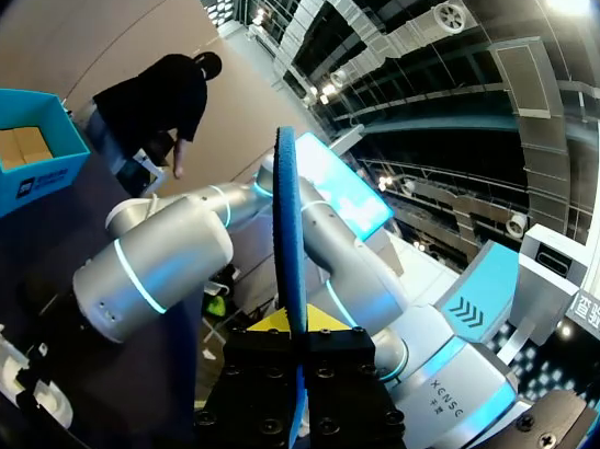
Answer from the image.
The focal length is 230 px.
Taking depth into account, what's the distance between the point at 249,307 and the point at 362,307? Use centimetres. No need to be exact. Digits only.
219
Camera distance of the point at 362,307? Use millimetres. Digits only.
302
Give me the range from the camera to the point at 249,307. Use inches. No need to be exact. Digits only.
89
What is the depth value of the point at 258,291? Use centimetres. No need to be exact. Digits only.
225
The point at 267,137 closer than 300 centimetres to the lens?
Yes
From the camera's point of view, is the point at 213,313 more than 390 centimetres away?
No
